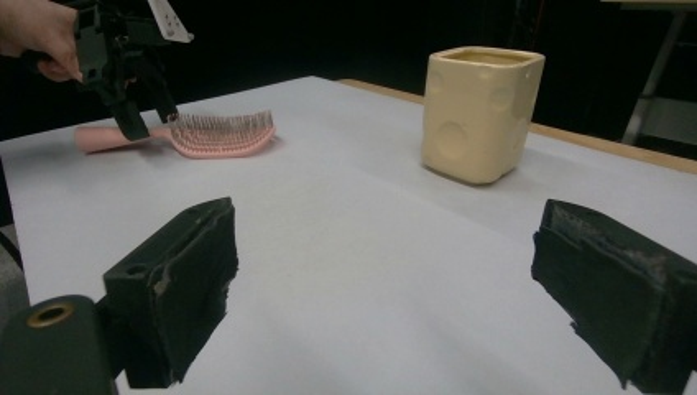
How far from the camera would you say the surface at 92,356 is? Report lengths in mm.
Approximately 50 millimetres.

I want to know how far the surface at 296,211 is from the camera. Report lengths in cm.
Approximately 30.5 centimetres.

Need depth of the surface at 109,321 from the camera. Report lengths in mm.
Approximately 62 millimetres.

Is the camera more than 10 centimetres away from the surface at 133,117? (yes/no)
Yes.

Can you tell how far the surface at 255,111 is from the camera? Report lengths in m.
Approximately 0.543 metres.

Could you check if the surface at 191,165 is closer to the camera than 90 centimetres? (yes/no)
Yes.

